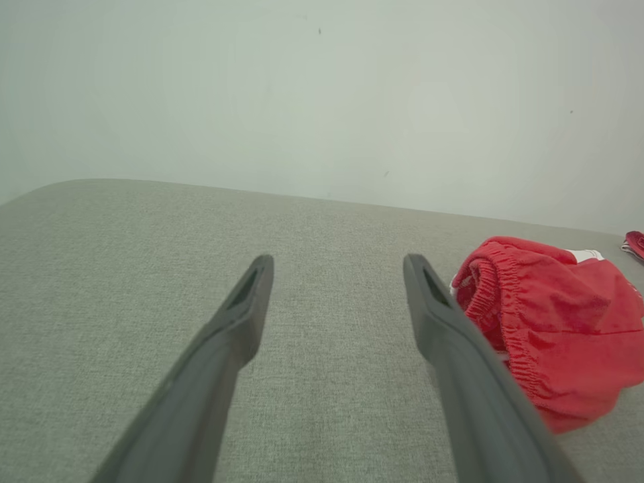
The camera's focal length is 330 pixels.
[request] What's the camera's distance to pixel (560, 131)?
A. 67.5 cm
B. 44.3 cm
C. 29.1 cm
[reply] A
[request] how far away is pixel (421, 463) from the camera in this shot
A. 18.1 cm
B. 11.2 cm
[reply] A
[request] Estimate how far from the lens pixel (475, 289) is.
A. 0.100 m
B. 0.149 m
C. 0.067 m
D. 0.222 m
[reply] D
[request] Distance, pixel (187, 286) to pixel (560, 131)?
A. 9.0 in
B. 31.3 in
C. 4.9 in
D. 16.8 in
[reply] B
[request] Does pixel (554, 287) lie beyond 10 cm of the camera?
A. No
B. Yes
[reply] B
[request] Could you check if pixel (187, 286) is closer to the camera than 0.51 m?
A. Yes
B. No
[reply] A
